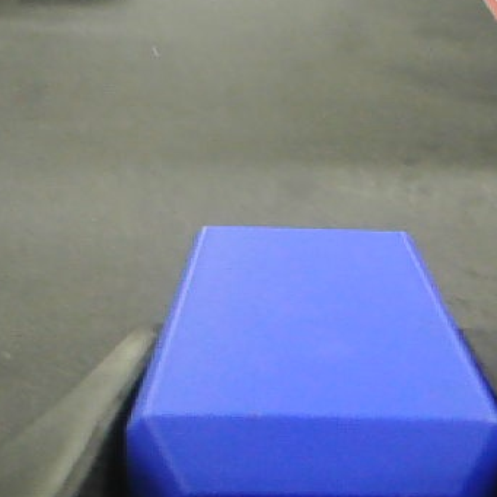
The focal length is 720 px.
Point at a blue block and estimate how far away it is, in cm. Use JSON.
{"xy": [318, 427], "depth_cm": 8.7}
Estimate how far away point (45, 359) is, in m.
0.44
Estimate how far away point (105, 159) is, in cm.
64.7
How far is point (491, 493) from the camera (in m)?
0.09
